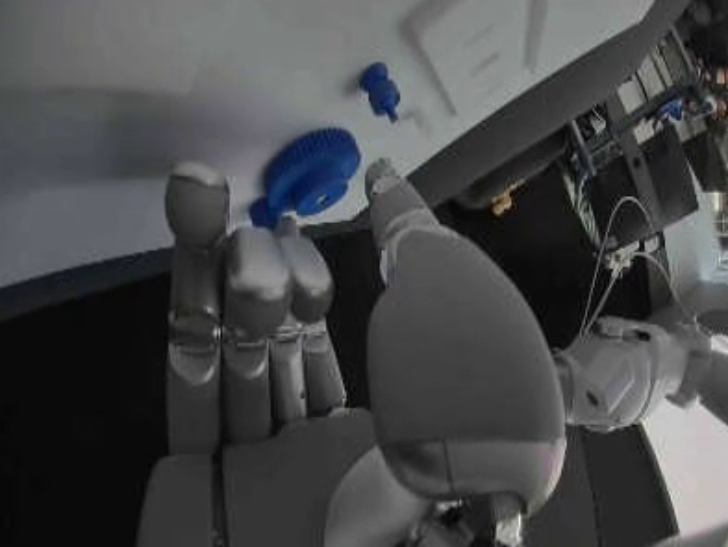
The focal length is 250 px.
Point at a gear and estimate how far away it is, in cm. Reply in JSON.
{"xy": [310, 171], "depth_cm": 12.8}
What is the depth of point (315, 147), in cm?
11.7
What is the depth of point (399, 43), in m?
0.085
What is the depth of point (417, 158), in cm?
22.5
